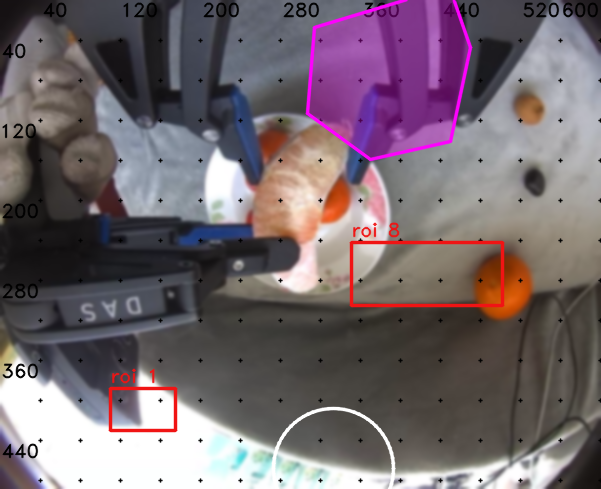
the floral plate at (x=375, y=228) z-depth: 7.3 inches.
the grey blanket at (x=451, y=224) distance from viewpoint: 7.2 inches.
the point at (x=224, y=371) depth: 10.0 inches.
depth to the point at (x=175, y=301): 2.6 inches.
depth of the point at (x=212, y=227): 5.0 inches.
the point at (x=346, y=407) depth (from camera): 7.2 inches.
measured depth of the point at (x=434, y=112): 2.6 inches.
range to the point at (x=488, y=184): 5.9 inches.
